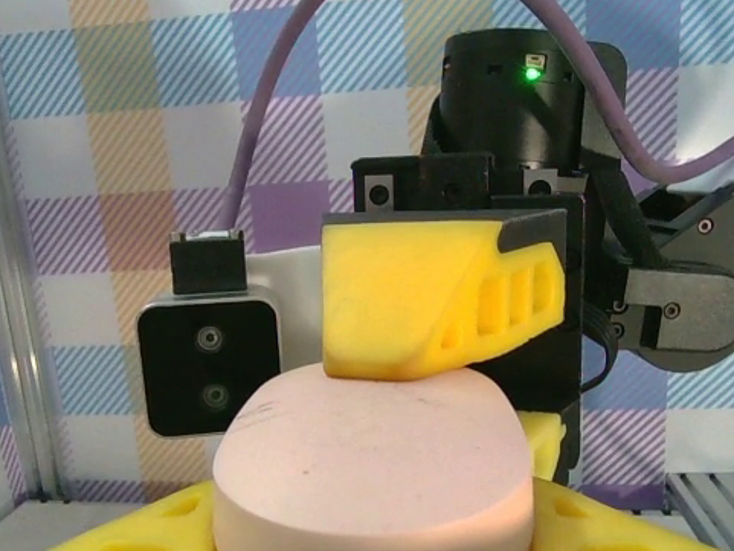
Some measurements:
Can you tell me whether the case located at (x=373, y=483) or the point at (x=382, y=209) is closer to the camera?
Answer:
The case located at (x=373, y=483) is closest.
Can you tell me whether the point at (x=339, y=397) or the point at (x=34, y=362) is closer to the camera?
Answer:
The point at (x=339, y=397) is closest.
Can you tell me whether the point at (x=602, y=322) or the point at (x=502, y=200) is closer to the camera?
Answer:
The point at (x=502, y=200) is closest.
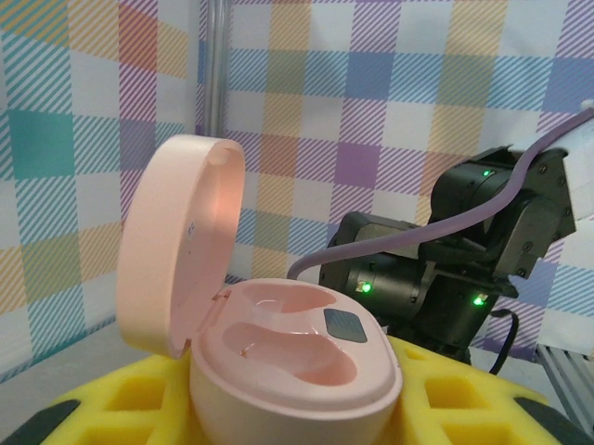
Can you tell me whether the pink charging case located at (x=295, y=363) or the point at (x=44, y=39) is closer to the camera?
Answer:
The pink charging case located at (x=295, y=363) is closest.
Can you tell me whether the point at (x=355, y=68) or the point at (x=117, y=47) is closer to the camera?
Answer:
The point at (x=117, y=47) is closest.
Can you tell me whether the point at (x=201, y=324) or the point at (x=579, y=57) is closer to the camera?
Answer:
The point at (x=201, y=324) is closest.
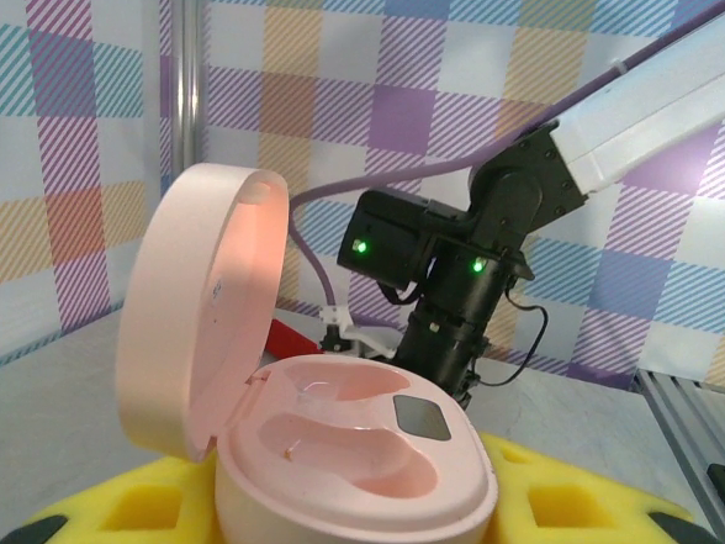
Can you tell me whether the point at (x=91, y=212) or the pink case located at (x=333, y=447) is closer to the camera?
Answer:
The pink case located at (x=333, y=447) is closest.
Can you tell me whether the point at (x=709, y=302) or the point at (x=430, y=249) is closer to the camera?
Answer:
The point at (x=430, y=249) is closest.
Can you tell me whether the point at (x=723, y=132) or the point at (x=371, y=500) is closer to the camera?
Answer:
The point at (x=371, y=500) is closest.
